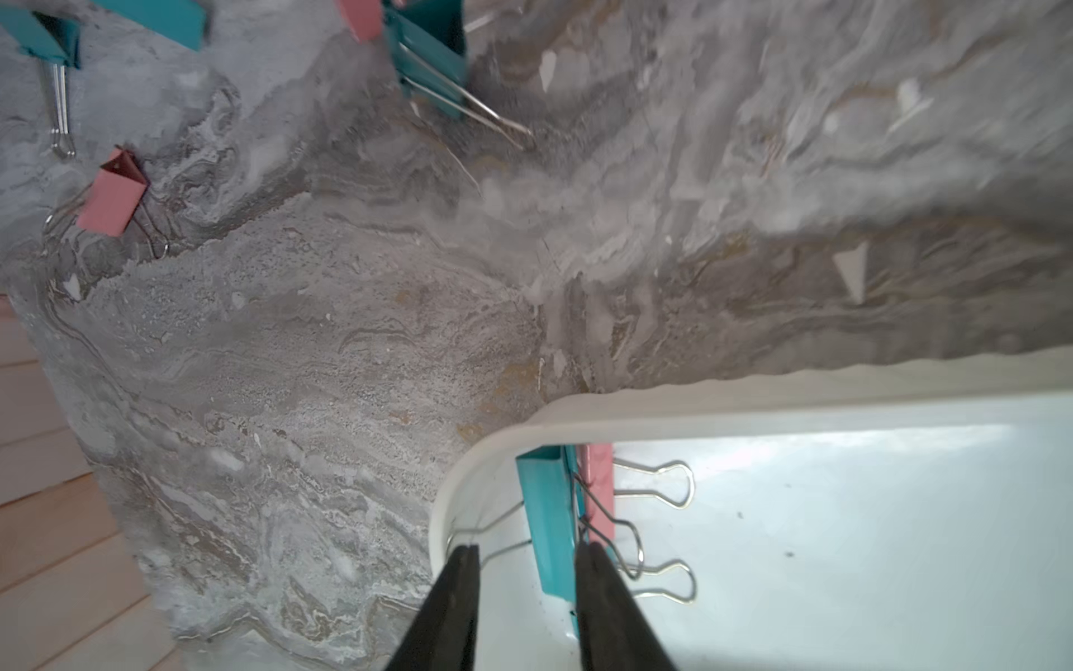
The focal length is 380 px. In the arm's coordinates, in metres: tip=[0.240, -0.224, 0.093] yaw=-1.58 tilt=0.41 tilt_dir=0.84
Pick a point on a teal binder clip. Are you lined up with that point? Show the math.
Teal binder clip: at (422, 29)
Spot straight below the gripper: (565, 464)
Offset right in the image ≈ -0.043 m
Offset up in the image ≈ 0.133 m
Image right, in the arm's axes = (cos(yaw), sin(yaw)) = (cos(-1.58), sin(-1.58)) = (-0.009, -1.000)
Image up, in the arm's axes = (-sin(yaw), cos(yaw)) = (1.000, -0.009)
Move = offset right × image right + offset up × image up = -0.043 × (-0.009, -1.000) + 0.133 × (1.000, -0.009) = (0.133, 0.042) m
Goal = tip + move = (0.240, -0.224) + (0.133, 0.042) = (0.373, -0.182) m
Distance to move = √(0.133² + 0.042²) = 0.139 m
Lined up (within 0.02 m)? 0.139 ≥ 0.02, so no
